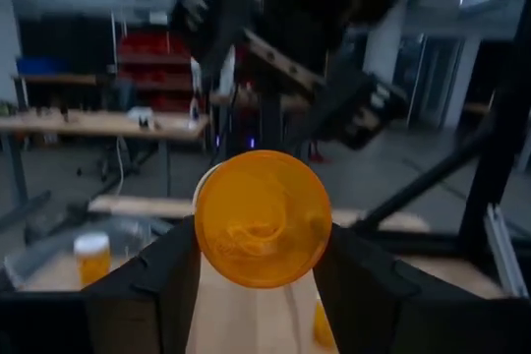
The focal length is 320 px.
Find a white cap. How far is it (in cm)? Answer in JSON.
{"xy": [90, 244], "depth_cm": 43.9}
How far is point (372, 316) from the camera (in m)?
0.068
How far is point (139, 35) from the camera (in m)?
4.189
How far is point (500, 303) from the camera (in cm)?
4.0
